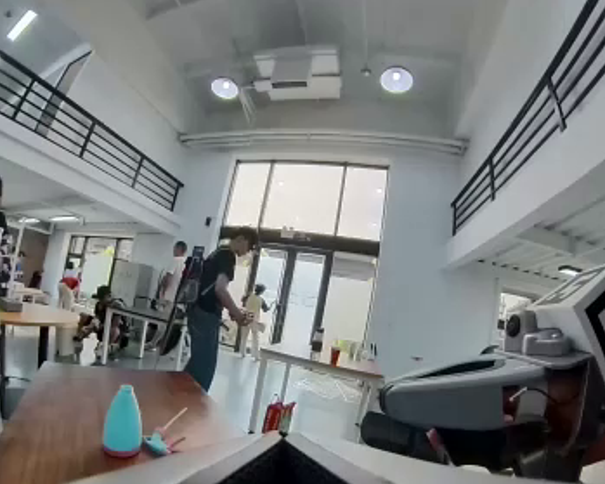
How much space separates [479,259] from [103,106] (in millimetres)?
7040

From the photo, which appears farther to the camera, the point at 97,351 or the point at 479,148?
the point at 479,148

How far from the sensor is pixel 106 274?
5333 mm

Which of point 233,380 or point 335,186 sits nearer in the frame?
point 233,380

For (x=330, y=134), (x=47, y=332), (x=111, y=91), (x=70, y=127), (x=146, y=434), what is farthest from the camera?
(x=330, y=134)

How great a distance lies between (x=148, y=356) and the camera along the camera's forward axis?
3.436m

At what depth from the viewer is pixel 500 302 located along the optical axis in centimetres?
426.7

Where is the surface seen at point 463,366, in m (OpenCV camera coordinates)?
(0.126, 0.089, 0.169)

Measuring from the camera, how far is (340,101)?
5.577m

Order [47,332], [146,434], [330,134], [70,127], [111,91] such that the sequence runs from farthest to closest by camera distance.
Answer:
[330,134]
[111,91]
[70,127]
[47,332]
[146,434]

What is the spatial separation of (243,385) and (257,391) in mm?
1606

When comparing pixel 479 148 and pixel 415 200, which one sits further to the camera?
pixel 415 200

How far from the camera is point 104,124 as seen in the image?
3856 millimetres

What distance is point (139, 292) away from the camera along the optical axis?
503.5 cm

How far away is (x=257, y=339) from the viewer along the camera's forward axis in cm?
474.1

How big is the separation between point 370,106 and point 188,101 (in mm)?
3965

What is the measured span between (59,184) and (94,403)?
4.309 metres

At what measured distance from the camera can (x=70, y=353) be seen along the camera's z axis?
8.250 feet

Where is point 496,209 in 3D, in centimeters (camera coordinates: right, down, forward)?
(250.9, -53.3, 309.1)

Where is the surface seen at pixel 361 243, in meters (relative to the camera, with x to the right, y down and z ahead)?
(1.192, 0.015, 5.329)

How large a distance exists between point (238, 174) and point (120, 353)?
4652mm

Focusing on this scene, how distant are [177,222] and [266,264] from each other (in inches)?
92.31

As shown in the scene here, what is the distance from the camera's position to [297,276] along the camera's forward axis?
5474mm
